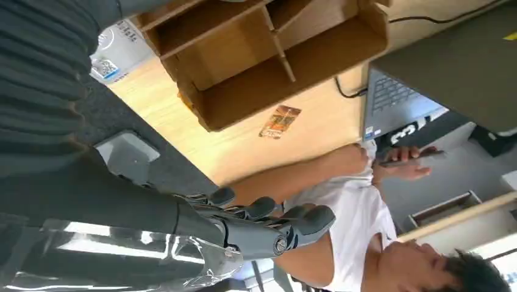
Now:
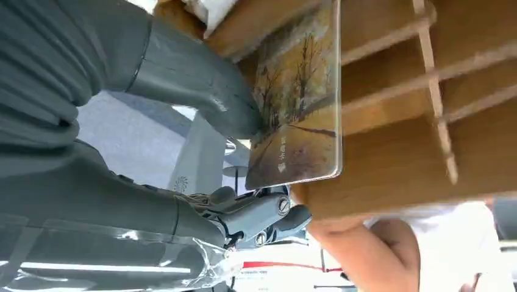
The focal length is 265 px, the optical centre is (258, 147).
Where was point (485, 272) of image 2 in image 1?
[377, 230]
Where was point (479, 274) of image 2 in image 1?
[373, 232]
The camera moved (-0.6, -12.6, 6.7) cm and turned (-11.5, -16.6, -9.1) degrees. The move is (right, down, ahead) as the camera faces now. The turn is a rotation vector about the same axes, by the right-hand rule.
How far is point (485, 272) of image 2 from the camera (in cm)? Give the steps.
Match in image 1: (377, 230)
Lens distortion: small
Corrected for the turn = (377, 230) rotated by (11.5, 16.6, 9.1) degrees = (462, 210)
Parallax in y = 210 − 272 = -62 px
Pixels from centre = 210 − 147 = 63 px
Depth = (focal length × move down − pixels from centre × move ahead) ÷ parallax = (265 × (-12.6) − 63 × 6.7) ÷ (-62) = (-3339 − 422.1) ÷ (-62) = -3761.1 ÷ (-62) = 60.7 cm
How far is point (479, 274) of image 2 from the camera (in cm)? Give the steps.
Match in image 1: (373, 232)
Lens distortion: small
Corrected for the turn = (373, 232) rotated by (11.5, 16.6, 9.1) degrees = (456, 211)
Parallax in y = 211 − 274 = -63 px
Pixels from centre = 211 − 147 = 64 px
Depth = (focal length × move down − pixels from centre × move ahead) ÷ parallax = (265 × (-12.6) − 64 × 6.7) ÷ (-63) = (-3339 − 428.8) ÷ (-63) = -3767.8 ÷ (-63) = 59.8 cm
